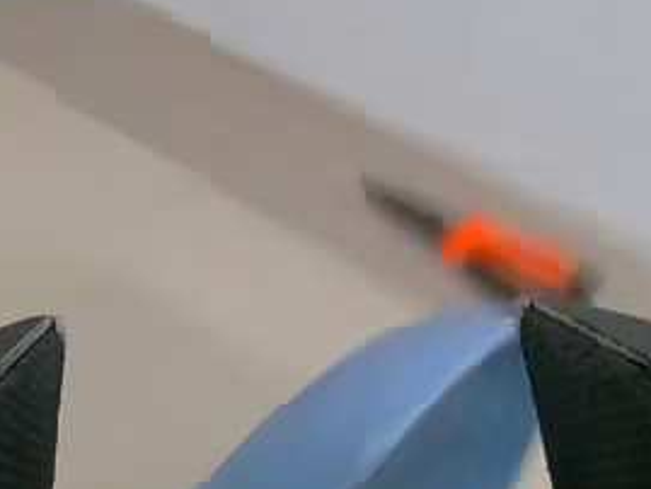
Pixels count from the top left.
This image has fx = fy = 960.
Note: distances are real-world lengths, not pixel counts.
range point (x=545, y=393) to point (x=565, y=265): 55 cm.
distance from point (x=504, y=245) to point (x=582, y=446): 52 cm.
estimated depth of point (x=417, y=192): 67 cm.
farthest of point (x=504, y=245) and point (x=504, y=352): Point (x=504, y=245).
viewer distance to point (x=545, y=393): 10 cm.
